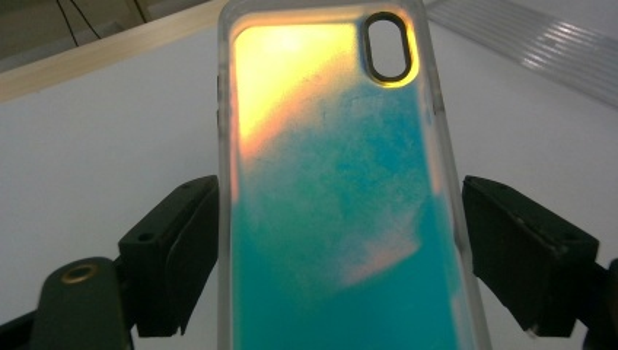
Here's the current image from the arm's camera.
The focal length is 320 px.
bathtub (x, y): Bathtub not found
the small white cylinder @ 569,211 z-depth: No small white cylinder in this image
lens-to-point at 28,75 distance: 332 mm
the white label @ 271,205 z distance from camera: Not in frame
